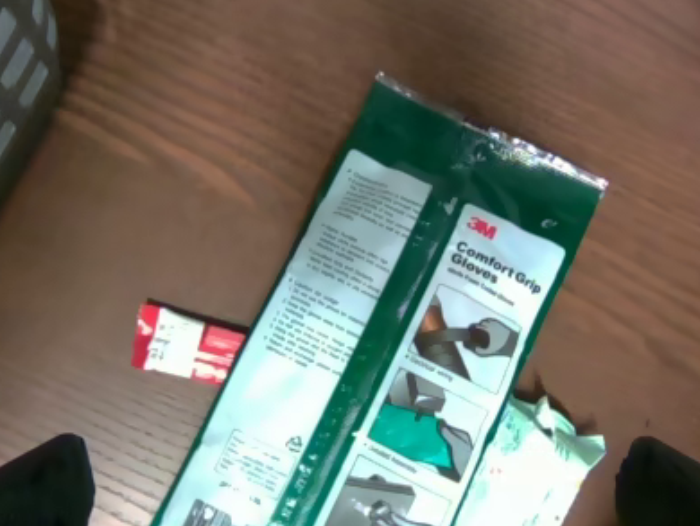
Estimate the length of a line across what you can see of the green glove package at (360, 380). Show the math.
Real span: about 13.2 cm
Endpoints: (255, 327), (490, 445)
Span in the image = sqrt((490 - 255)^2 + (445 - 327)^2) = 263 px
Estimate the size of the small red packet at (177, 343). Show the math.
Real span: about 5.2 cm
Endpoints: (136, 332), (233, 359)
Span in the image = sqrt((233 - 136)^2 + (359 - 332)^2) = 101 px
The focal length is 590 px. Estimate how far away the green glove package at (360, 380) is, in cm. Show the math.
Depth = focal length * real span / span in the image = 590 * 13.2 / 263 = 29.6 cm
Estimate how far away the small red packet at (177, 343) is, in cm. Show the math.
Depth = focal length * real span / span in the image = 590 * 5.2 / 101 = 30.4 cm
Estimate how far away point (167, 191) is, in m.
0.317
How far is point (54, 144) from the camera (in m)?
0.313
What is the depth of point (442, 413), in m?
0.289
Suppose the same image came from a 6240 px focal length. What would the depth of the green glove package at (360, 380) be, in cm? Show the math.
Depth = focal length * real span / span in the image = 6240 * 13.2 / 263 = 313.2 cm
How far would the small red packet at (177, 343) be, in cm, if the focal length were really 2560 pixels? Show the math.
Depth = focal length * real span / span in the image = 2560 * 5.2 / 101 = 131.8 cm
